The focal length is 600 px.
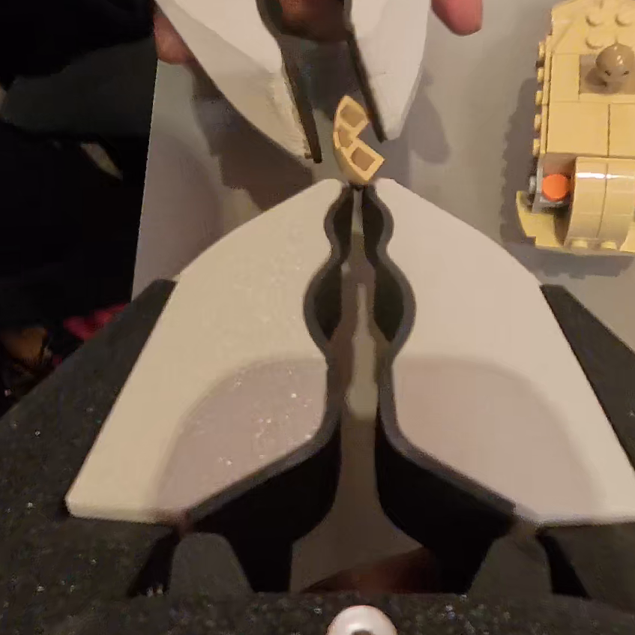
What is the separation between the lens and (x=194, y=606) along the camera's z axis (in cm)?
5.7

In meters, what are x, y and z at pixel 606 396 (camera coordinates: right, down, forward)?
(0.038, 0.009, 0.077)

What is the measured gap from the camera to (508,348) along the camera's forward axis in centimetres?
8.4

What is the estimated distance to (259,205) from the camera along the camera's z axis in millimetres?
237

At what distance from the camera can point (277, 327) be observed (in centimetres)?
8.8

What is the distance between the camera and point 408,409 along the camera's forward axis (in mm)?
77

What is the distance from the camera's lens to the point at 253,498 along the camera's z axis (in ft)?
0.23

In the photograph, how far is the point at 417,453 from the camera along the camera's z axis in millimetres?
72

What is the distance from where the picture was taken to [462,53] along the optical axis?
241 mm

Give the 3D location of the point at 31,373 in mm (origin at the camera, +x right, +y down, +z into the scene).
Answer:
(-95, 16, 219)

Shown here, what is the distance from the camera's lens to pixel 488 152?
222 mm
